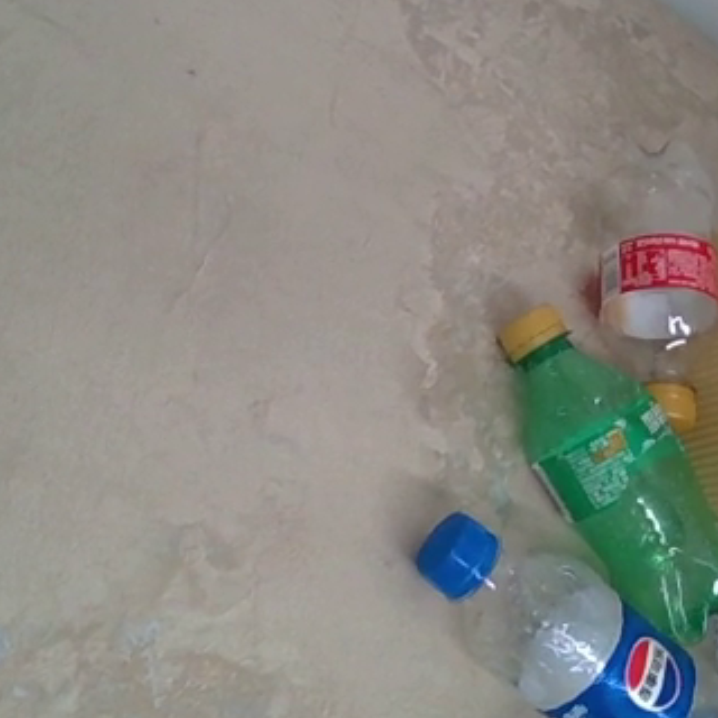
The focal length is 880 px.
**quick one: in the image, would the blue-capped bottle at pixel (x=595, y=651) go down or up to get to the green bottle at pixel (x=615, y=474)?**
up

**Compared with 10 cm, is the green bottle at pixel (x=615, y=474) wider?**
No.

